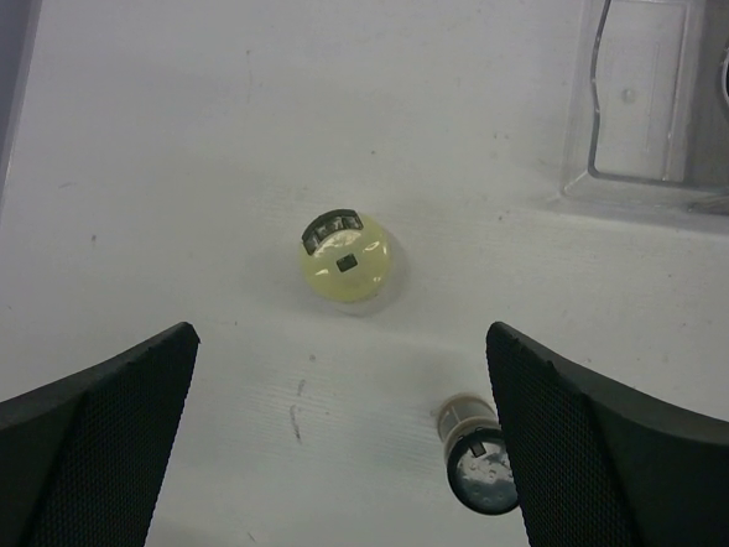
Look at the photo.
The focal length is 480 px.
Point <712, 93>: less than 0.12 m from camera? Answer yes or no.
no
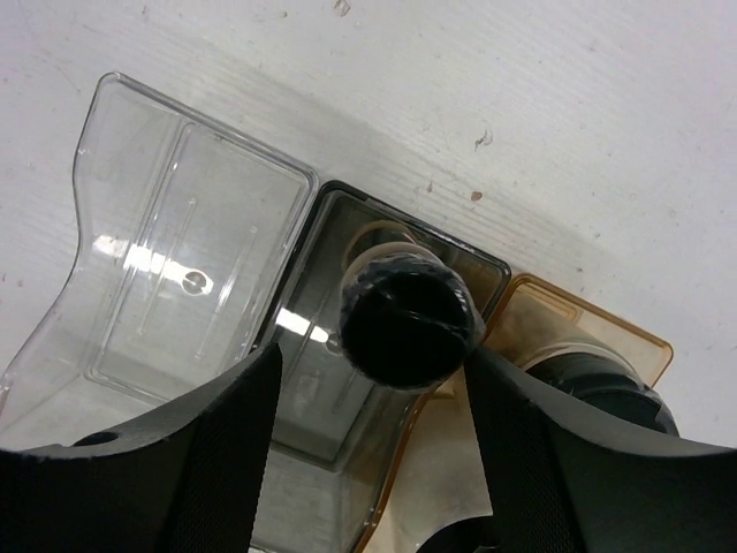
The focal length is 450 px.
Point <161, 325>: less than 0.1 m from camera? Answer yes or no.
no
